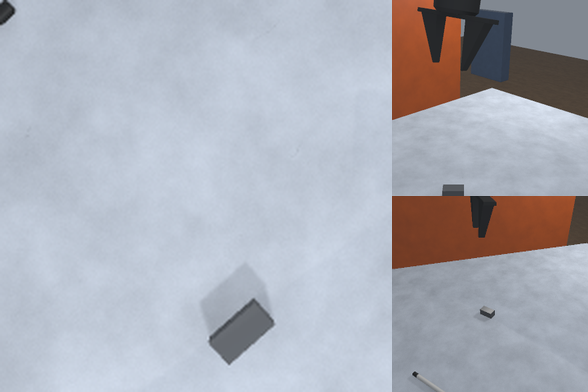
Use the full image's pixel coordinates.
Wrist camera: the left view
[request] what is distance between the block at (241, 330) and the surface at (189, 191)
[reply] 8.8cm
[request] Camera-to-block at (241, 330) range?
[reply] 33.8cm
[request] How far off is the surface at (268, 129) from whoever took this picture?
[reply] 35.6cm
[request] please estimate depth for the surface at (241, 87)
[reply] 35.8cm
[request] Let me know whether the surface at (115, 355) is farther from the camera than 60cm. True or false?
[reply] False
